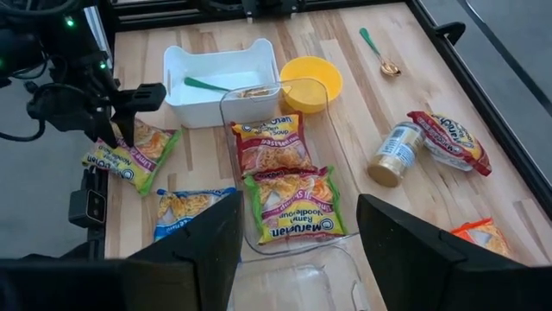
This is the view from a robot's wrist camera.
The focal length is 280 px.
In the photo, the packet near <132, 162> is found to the left of the gripper.
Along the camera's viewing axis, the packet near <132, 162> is 454mm out.
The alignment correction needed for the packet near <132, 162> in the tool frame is 246mm left and 113mm down.
